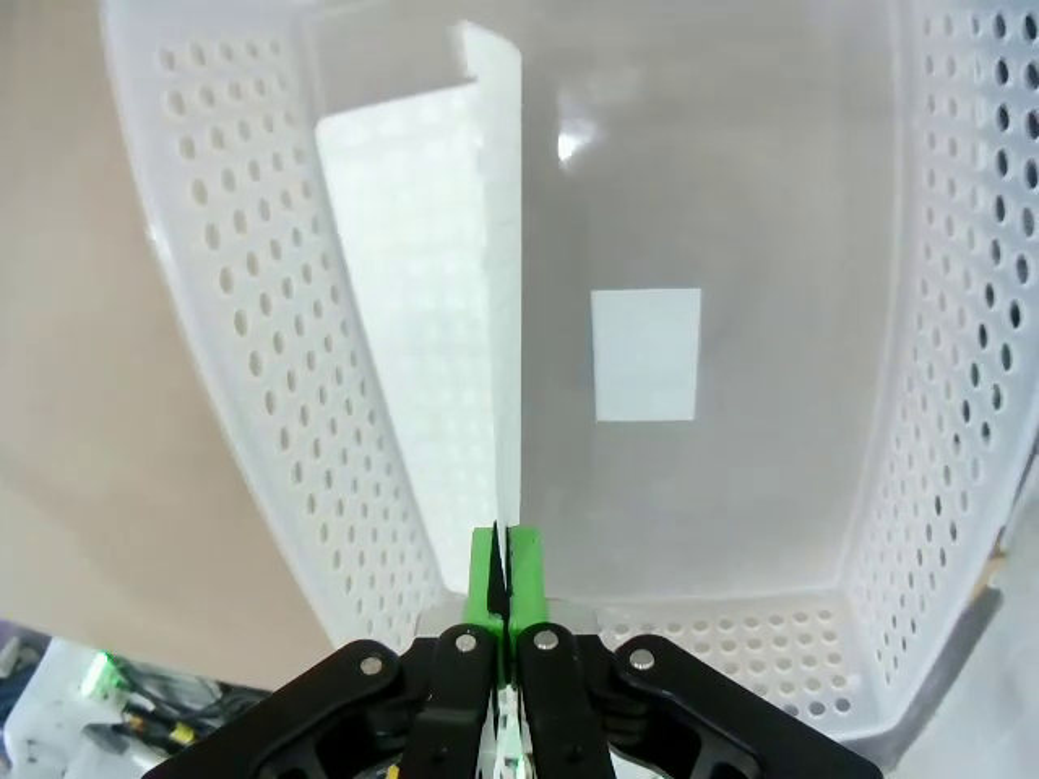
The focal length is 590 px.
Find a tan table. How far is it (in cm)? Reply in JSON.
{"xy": [81, 406], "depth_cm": 25.1}
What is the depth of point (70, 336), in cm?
22.9
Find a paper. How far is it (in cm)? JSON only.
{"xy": [431, 309], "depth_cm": 19.6}
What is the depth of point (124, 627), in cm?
37.4
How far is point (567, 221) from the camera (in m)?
0.175
